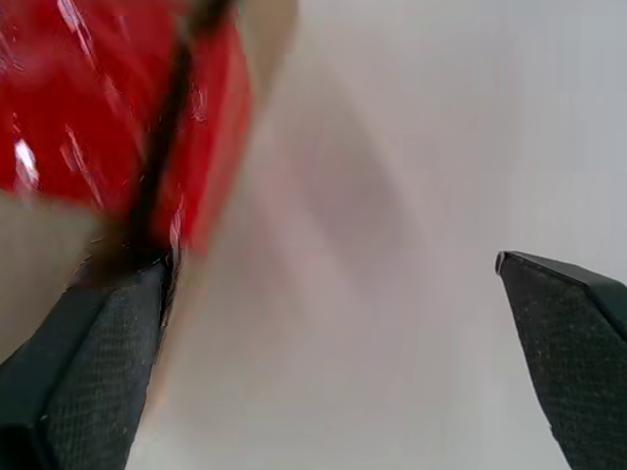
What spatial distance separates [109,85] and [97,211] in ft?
0.084

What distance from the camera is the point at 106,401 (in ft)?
0.230

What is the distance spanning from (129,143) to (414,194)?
86mm

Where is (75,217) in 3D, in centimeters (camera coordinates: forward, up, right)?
(9.6, 0.4, -4.8)

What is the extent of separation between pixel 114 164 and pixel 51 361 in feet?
0.146

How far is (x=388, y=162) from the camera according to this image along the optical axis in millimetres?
150

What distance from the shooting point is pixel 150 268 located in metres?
0.085

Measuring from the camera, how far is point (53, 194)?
0.317ft

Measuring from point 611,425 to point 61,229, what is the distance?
102mm

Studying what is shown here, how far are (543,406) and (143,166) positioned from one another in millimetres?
87

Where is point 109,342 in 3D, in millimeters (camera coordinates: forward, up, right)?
(71, -16, -30)

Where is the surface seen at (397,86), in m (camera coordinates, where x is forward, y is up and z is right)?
(0.154, 0.048, 0.027)

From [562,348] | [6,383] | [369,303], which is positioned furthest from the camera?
[369,303]

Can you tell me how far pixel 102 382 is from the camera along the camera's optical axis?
0.225ft

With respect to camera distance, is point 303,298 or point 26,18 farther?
point 303,298

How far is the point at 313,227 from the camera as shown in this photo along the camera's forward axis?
0.147 metres

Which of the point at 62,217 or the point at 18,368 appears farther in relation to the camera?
the point at 62,217

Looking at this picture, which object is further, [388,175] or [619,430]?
[388,175]

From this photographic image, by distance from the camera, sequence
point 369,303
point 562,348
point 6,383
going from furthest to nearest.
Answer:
point 369,303 → point 562,348 → point 6,383

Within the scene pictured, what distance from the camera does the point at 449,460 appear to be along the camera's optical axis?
0.116 m

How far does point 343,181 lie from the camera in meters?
0.150

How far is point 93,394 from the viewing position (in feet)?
0.217

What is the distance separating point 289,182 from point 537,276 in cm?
8.2
